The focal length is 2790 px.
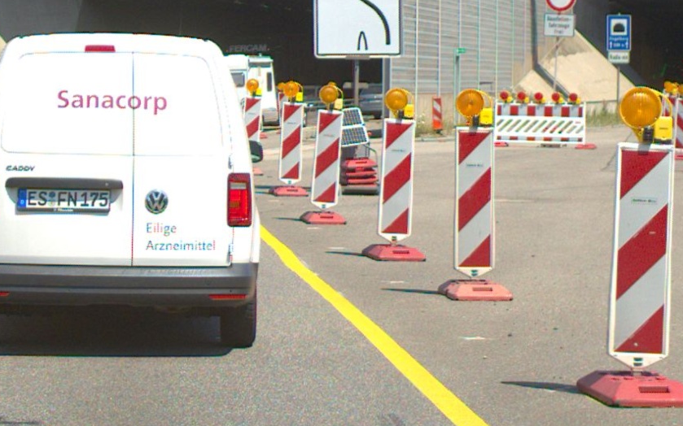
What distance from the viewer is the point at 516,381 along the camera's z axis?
48.0 feet

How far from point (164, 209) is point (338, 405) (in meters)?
2.33

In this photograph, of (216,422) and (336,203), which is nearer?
(216,422)

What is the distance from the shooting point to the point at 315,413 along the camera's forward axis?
13.3 m

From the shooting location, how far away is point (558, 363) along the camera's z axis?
1576cm

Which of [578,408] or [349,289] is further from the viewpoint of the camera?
[349,289]

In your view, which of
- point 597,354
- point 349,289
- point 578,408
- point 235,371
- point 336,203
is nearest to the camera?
point 578,408

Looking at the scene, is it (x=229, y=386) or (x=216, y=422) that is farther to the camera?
(x=229, y=386)

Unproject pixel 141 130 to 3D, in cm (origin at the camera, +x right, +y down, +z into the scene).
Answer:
(-110, -45, 1532)

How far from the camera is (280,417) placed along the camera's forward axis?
13.0 metres

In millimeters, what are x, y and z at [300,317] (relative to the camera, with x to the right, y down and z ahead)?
(-273, 692, 18561)

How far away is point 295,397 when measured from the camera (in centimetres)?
1374

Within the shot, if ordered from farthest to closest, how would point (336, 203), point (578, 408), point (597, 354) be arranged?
1. point (336, 203)
2. point (597, 354)
3. point (578, 408)

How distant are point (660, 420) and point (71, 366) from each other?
3.33 metres

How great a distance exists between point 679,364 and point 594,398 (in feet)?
6.47

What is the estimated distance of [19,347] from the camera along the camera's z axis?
52.8 feet

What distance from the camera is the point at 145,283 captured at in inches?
601

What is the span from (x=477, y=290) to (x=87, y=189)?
5.82 metres

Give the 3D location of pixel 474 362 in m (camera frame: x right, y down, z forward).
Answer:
(0.74, 0.83, 15.70)

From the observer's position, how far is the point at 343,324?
59.7 feet

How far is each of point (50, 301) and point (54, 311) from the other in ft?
2.06

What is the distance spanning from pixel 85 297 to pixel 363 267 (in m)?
8.67

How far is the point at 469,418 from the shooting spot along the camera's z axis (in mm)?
12947
